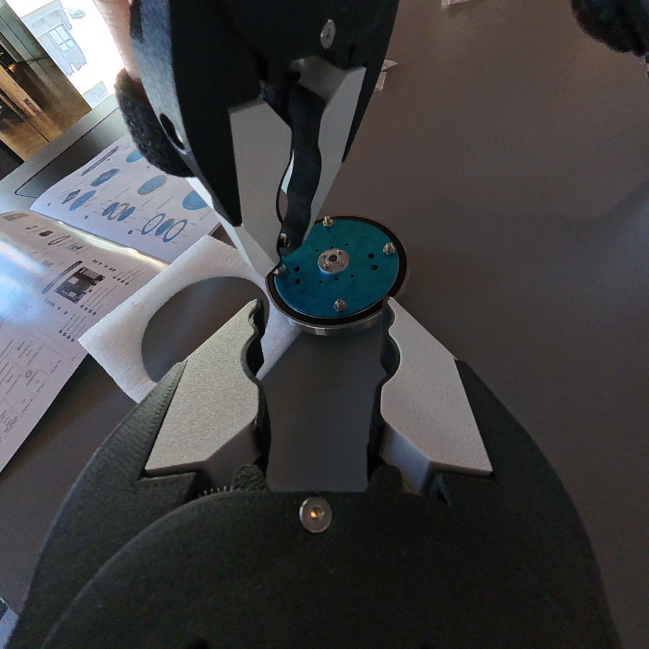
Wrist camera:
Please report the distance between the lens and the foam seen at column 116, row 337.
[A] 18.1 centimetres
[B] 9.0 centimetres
[A] 18.1 centimetres
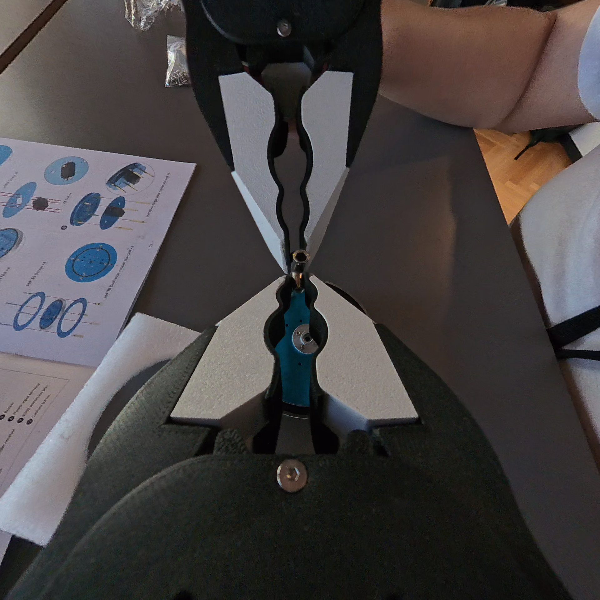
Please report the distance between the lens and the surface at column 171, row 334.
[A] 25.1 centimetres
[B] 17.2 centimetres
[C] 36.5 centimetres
[B] 17.2 centimetres
